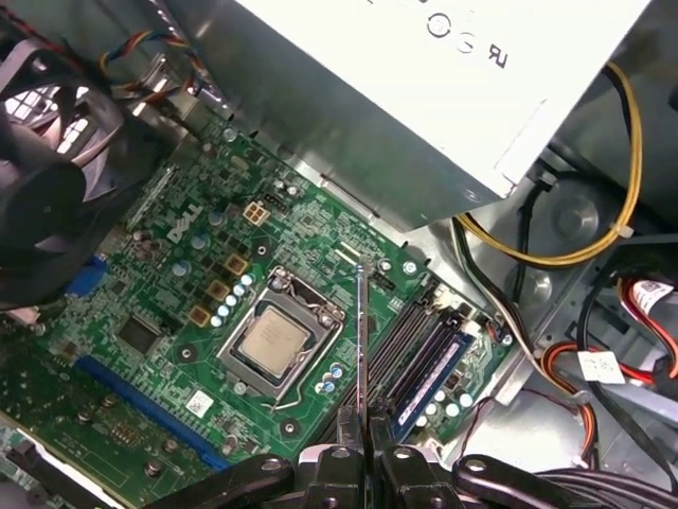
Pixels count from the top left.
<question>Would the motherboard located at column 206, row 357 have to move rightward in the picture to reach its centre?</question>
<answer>yes</answer>
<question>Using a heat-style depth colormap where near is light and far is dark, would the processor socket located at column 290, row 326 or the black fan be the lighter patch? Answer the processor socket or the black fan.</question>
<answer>the black fan</answer>
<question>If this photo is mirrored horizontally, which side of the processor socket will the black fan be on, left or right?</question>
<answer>right</answer>
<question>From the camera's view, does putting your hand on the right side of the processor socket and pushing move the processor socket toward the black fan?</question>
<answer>yes</answer>
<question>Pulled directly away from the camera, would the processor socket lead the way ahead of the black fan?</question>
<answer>yes</answer>
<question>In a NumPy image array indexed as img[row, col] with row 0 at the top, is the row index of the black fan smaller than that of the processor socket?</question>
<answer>yes</answer>
